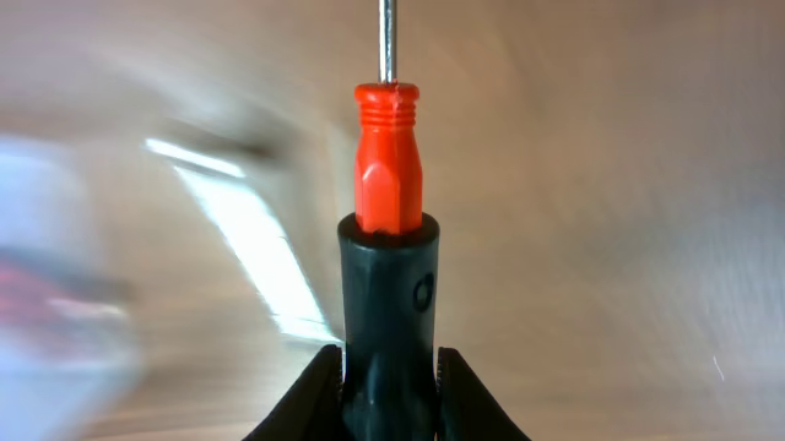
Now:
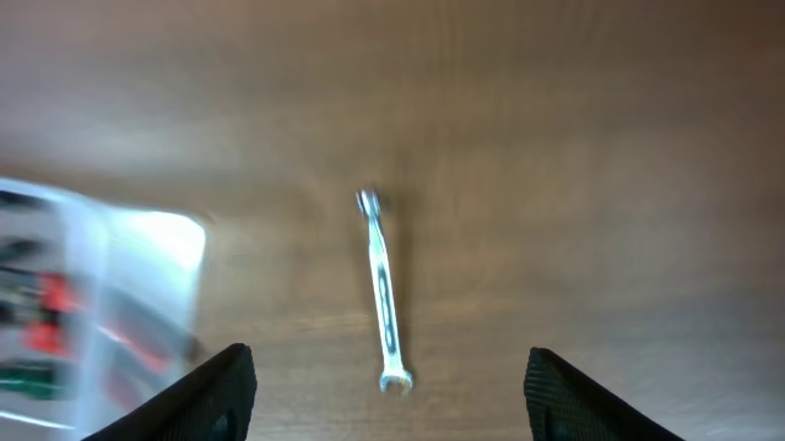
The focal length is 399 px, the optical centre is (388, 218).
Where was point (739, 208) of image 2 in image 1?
[740, 80]
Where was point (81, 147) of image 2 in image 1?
out of view
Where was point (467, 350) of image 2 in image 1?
hidden
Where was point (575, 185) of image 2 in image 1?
[493, 92]
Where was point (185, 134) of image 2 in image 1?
[61, 117]
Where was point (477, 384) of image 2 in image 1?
hidden
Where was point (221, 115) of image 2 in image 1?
[85, 89]
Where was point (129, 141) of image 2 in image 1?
[16, 136]
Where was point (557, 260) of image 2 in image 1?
[483, 193]
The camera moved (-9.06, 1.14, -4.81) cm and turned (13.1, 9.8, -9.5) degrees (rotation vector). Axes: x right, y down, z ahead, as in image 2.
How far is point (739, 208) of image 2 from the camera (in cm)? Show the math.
Match in image 1: (740, 80)
Lens distortion: small
With the camera's turn undone = (740, 80) rotated by (-13.1, -9.8, 9.5) degrees = (633, 231)
Shift in x = 633 - 739 = -106 px
Pixels from centre = 633 - 388 = 245 px
Depth = (focal length × move right - pixels from centre × move ahead) / shift = (399 × (-9.06) - 245 × (-4.81)) / (-106) = (-3614.94 - (-1178.45)) / (-106) = -2436.49 / (-106) = 23.0 cm
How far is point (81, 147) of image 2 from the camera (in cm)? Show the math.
Match in image 1: out of view, so can't triangulate
Depth by eye ≈ 26.2 cm
